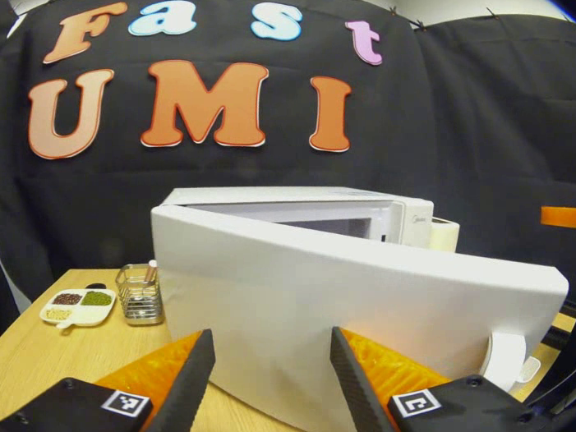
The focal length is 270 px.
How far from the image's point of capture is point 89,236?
25.73 inches

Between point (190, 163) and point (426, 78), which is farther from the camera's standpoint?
point (426, 78)

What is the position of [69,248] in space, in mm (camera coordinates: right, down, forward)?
(-711, 116, 635)

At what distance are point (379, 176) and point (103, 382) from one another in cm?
100.7

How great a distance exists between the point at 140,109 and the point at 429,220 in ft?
2.602

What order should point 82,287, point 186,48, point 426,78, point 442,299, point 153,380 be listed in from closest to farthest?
point 153,380 < point 442,299 < point 82,287 < point 186,48 < point 426,78

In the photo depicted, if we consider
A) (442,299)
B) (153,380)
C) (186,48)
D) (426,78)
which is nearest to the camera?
(153,380)

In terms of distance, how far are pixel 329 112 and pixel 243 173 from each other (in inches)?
15.34

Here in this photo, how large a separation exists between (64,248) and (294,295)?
87.8cm

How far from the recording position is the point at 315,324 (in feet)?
0.514

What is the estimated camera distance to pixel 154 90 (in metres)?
0.630

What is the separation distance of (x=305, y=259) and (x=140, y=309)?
0.424m

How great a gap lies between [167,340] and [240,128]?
66.2 centimetres

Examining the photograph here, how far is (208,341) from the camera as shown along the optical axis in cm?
12.8

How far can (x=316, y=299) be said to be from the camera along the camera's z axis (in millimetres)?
155

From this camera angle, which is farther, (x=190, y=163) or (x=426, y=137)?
(x=426, y=137)

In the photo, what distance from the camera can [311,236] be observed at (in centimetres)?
17.2

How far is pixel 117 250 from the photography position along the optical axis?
692 mm

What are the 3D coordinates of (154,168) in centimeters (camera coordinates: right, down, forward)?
(-38.3, -15.9, 68.1)

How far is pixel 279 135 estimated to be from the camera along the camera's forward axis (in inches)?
31.24

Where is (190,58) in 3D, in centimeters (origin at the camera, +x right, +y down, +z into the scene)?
(-29.3, -56.6, 64.6)

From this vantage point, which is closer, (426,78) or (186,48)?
(186,48)

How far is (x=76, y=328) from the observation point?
1.069 feet
